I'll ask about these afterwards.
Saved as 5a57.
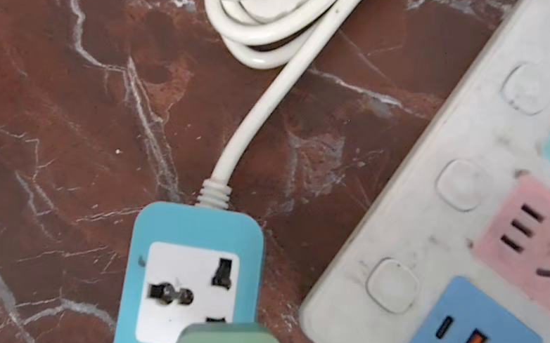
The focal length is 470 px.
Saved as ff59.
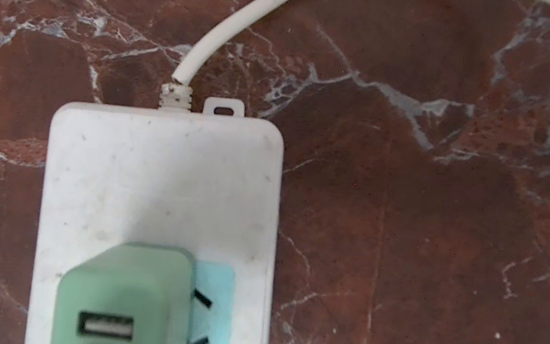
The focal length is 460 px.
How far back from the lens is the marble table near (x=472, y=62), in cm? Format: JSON {"result_cm": 18.2}
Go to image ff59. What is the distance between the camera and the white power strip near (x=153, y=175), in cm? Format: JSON {"result_cm": 14.8}
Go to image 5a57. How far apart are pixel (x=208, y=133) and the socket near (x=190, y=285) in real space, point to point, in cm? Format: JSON {"result_cm": 6.9}
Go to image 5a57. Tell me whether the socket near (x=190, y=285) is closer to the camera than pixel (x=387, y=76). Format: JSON {"result": true}
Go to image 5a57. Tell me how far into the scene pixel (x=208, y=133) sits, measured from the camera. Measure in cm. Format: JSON {"result_cm": 21.2}
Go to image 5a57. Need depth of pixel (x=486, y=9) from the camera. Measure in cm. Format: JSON {"result_cm": 22.4}
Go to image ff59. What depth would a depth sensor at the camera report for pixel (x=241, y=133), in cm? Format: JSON {"result_cm": 14.9}
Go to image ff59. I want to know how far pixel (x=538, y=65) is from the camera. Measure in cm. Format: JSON {"result_cm": 18.3}
